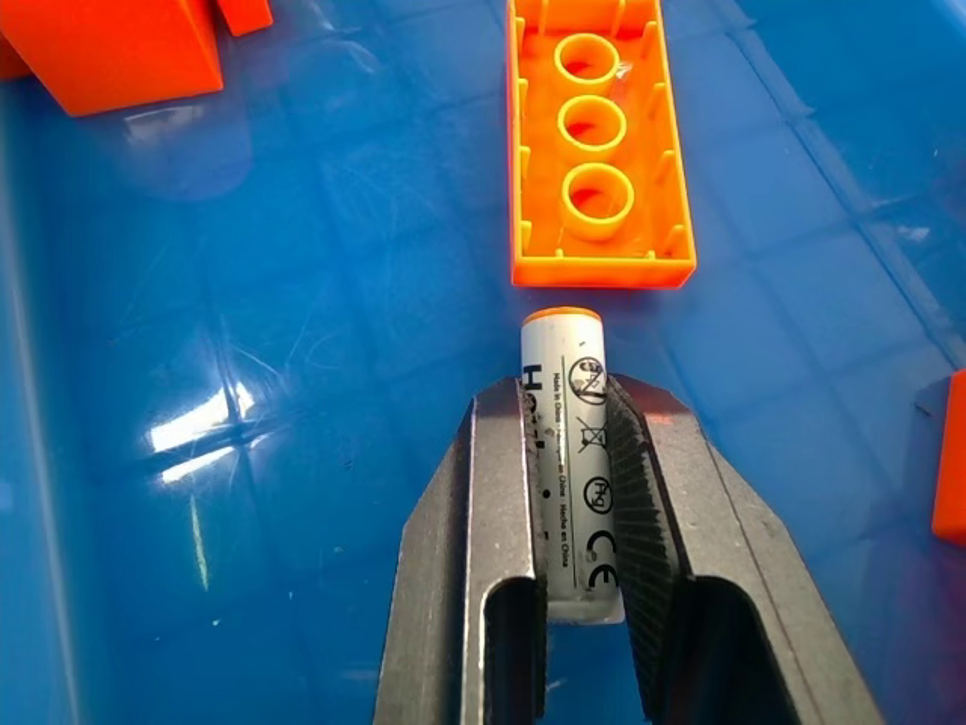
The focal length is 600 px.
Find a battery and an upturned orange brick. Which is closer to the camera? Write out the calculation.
Battery: at (565, 455), depth ~ 9.0 cm
Upturned orange brick: at (601, 145), depth ~ 11.4 cm
Depths: 9.0 < 11.4
Closer: battery
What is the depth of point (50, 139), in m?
0.125
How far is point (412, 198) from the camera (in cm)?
12.6
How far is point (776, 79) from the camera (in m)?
0.141
